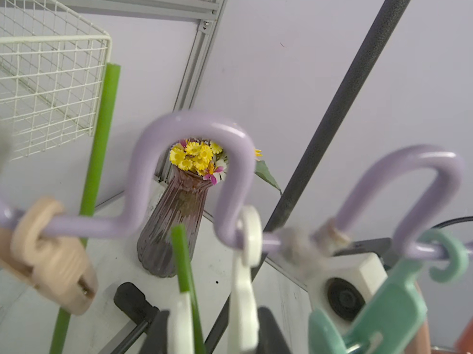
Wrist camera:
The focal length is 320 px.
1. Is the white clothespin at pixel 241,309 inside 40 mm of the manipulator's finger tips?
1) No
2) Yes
2) Yes
